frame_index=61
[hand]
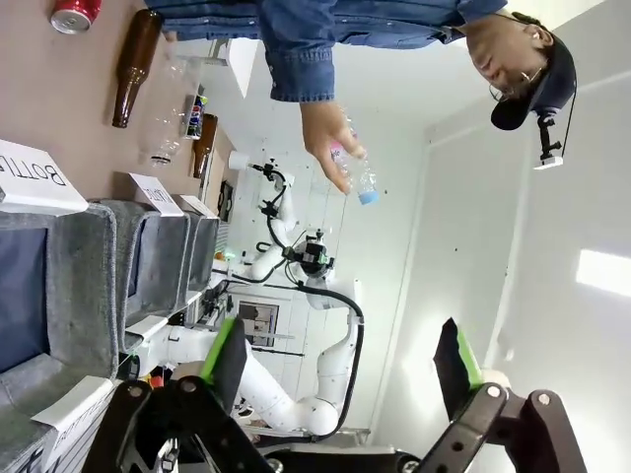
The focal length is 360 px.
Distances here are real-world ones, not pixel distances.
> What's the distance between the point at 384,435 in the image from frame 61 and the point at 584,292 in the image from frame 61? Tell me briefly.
roughly 2.77 meters
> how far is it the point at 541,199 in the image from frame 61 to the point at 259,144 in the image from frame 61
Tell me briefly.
approx 2.75 meters
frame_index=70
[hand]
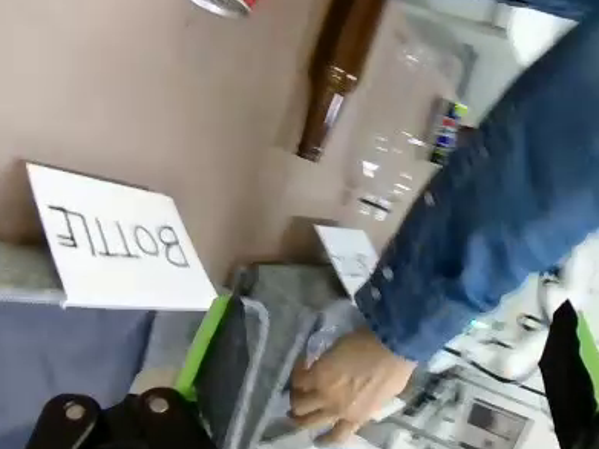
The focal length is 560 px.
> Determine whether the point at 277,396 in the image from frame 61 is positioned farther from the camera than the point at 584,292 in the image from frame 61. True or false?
False
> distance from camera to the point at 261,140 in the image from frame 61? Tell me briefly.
Approximately 3.65 meters.
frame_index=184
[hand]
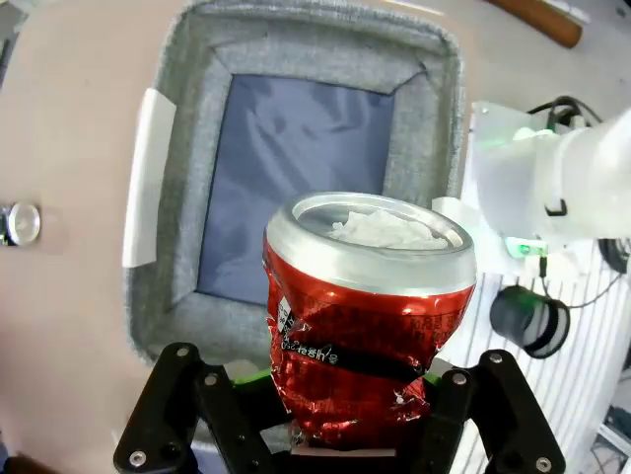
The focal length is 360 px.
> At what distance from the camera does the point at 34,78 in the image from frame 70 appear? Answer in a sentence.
I'd estimate 0.30 meters.
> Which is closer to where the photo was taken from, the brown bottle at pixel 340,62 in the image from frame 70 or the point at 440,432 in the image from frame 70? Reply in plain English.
Closer: the brown bottle at pixel 340,62 in the image from frame 70
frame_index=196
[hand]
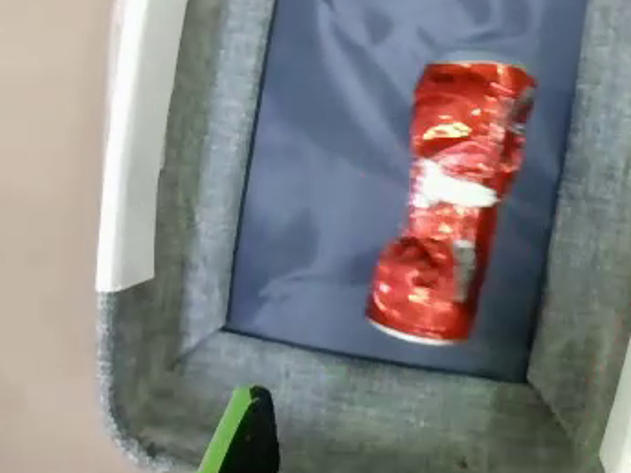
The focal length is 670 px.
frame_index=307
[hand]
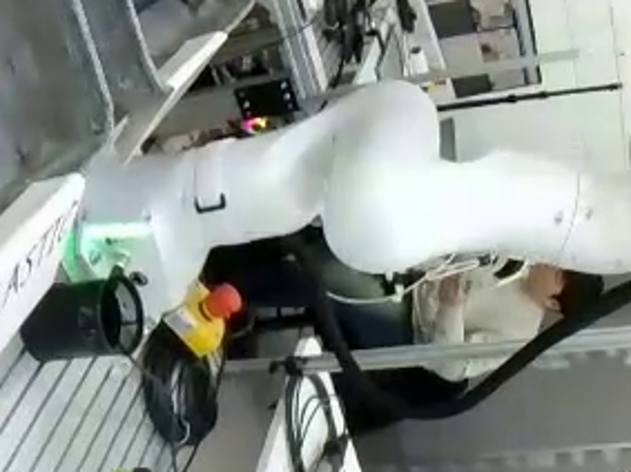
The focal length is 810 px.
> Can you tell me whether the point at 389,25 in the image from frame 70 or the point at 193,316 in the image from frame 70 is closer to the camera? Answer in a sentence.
Pretty sure it's the point at 193,316 in the image from frame 70.
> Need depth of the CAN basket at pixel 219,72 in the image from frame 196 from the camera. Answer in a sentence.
I'd estimate 0.32 meters.
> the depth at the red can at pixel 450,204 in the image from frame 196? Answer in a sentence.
I'd say 0.29 meters.
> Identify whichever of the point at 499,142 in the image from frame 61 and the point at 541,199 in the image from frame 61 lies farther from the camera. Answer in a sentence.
It's the point at 499,142 in the image from frame 61.
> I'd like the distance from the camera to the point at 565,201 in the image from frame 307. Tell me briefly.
Somewhere near 0.73 meters.
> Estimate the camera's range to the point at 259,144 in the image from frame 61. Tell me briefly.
3.65 meters.
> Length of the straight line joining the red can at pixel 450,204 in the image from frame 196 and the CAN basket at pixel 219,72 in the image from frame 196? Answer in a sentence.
It comes to 0.13 meters.
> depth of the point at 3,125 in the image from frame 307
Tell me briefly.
0.54 meters, roughly.
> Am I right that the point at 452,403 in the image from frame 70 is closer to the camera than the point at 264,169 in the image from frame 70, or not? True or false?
False
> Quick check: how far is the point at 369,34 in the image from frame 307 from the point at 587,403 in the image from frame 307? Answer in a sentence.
The distance is about 1.85 meters.
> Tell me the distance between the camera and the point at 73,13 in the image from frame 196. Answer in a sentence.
I'd say 0.36 meters.
